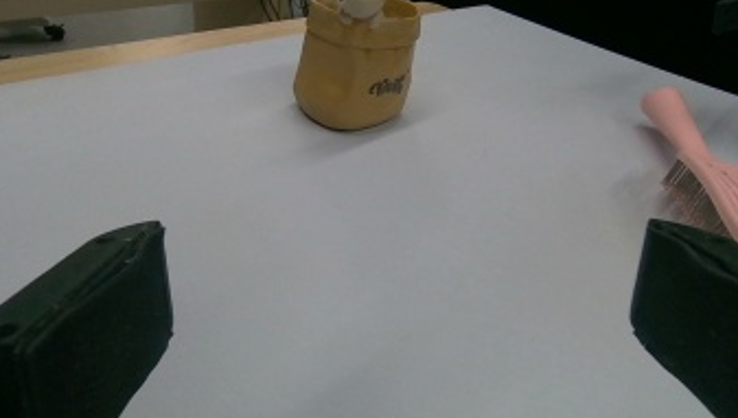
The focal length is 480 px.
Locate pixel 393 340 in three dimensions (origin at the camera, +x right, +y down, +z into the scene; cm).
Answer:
(1.0, 5.5, 20.0)

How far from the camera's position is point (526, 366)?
0.200 m

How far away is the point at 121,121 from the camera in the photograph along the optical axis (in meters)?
0.305

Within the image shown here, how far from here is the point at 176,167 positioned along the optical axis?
27.3 centimetres

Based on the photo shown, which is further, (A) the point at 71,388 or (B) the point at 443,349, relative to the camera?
(B) the point at 443,349

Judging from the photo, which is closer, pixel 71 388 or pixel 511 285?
pixel 71 388

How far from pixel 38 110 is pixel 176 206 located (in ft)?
0.468

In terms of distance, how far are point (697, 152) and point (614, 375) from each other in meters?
0.211

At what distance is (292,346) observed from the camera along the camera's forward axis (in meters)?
0.190

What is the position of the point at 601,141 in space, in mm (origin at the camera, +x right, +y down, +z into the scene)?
(185, -54, 385)

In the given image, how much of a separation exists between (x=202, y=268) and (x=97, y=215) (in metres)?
0.066

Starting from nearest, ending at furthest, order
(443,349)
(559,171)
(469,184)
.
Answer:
1. (443,349)
2. (469,184)
3. (559,171)

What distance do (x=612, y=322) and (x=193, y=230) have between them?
0.207 metres

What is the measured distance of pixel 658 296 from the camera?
0.274 ft

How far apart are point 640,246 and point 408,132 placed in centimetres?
16.5

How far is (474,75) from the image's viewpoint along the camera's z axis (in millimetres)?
458

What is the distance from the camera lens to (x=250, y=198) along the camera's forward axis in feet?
0.859

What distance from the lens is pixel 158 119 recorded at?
313 millimetres

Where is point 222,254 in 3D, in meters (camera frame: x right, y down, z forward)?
(-0.070, 0.022, 0.224)

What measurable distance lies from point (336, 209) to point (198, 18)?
2074 millimetres

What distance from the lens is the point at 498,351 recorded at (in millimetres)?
204

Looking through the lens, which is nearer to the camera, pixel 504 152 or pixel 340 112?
pixel 340 112

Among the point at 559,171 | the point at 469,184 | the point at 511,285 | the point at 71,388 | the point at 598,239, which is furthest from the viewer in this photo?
the point at 559,171
